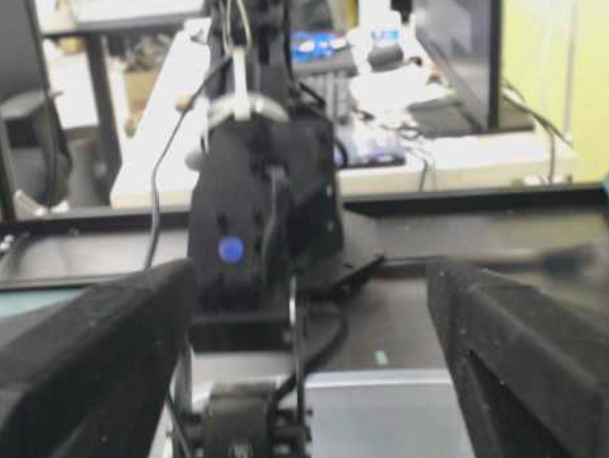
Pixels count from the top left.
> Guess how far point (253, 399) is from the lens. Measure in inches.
About 17.0in.
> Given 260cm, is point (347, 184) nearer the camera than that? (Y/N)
Y.
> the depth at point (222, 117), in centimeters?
About 48.8cm.
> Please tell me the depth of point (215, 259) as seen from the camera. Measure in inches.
About 18.0in.
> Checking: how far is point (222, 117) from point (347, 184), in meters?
About 0.683m.
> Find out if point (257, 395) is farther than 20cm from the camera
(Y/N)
Y.
